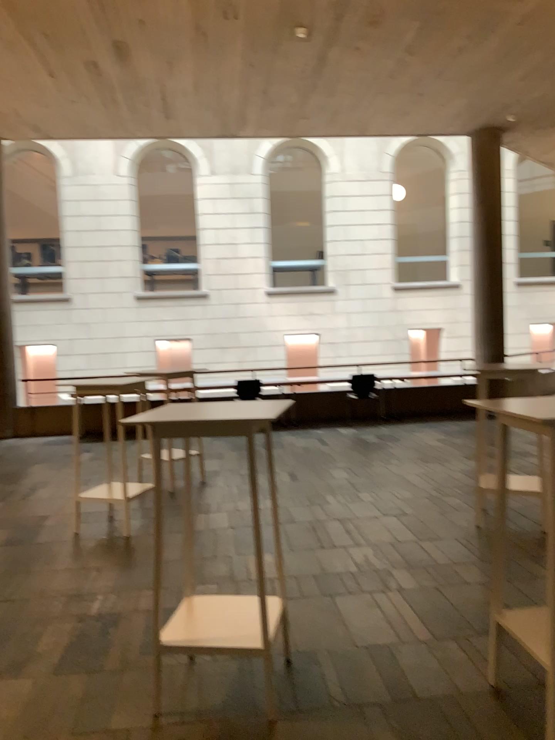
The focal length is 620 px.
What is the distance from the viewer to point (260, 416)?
2438 millimetres

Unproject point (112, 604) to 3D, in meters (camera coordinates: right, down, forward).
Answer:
(-0.93, 1.32, 3.45)

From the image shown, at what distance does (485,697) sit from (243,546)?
7.18ft

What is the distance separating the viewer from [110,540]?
14.7ft

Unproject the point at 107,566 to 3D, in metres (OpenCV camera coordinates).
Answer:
(-1.11, 1.29, 4.00)

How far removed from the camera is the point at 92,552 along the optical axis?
426cm

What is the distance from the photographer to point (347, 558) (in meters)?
4.02

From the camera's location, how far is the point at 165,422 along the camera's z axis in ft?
8.08

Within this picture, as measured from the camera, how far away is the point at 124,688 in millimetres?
2623

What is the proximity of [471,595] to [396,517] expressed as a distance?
135 centimetres

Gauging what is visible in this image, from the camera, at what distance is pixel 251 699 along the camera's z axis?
2.49 meters

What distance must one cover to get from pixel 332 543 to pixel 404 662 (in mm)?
1536

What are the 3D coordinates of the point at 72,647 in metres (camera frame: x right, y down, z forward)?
(-1.00, 1.35, 2.98)

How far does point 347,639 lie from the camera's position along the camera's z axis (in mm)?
2979

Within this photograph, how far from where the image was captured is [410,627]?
307cm
